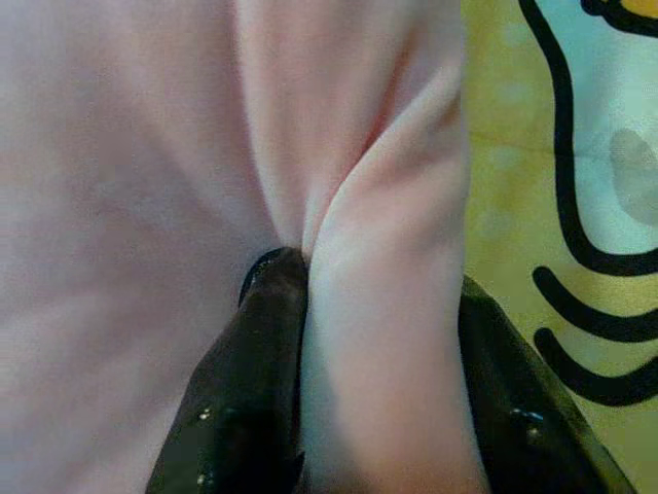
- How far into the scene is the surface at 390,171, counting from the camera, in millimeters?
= 76
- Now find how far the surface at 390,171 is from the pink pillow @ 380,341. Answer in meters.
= 0.031
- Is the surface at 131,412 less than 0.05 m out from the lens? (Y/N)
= N.
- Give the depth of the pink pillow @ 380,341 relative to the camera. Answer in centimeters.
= 6.5
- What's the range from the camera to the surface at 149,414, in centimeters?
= 9.0
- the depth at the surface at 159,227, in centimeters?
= 9.4
